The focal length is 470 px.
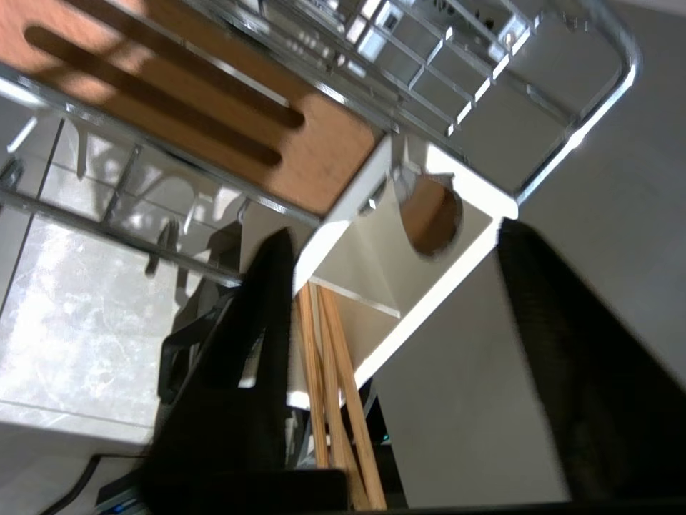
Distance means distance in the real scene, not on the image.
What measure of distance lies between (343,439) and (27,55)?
0.673 feet

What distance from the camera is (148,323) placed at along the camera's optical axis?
0.980 metres

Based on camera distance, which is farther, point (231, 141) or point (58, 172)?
point (58, 172)

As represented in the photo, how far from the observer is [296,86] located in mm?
158

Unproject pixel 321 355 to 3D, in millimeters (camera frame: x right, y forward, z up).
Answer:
(-13, 270, -57)

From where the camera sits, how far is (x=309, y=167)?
0.573 feet

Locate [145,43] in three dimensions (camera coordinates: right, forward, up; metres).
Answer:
(-0.062, 0.148, 0.067)

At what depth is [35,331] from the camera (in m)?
0.951

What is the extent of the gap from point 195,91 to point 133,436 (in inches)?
48.42

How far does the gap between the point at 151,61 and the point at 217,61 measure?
0.021 metres

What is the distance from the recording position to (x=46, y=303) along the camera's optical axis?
0.917m

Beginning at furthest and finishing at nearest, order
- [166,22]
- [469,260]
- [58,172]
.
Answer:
[58,172]
[469,260]
[166,22]

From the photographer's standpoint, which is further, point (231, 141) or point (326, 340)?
point (326, 340)

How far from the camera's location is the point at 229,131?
0.167 m

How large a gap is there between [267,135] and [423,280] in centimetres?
11.3

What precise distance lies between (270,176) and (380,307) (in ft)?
0.325

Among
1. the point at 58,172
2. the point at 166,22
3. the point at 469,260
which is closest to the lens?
the point at 166,22

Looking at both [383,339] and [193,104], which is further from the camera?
[383,339]

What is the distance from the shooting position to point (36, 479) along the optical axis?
3.971 feet

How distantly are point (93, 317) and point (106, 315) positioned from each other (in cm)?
2.6

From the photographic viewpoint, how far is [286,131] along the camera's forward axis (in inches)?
6.58

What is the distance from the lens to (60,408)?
1084 mm

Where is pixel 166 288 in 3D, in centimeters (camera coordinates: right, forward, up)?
(-35.1, 93.8, -6.2)
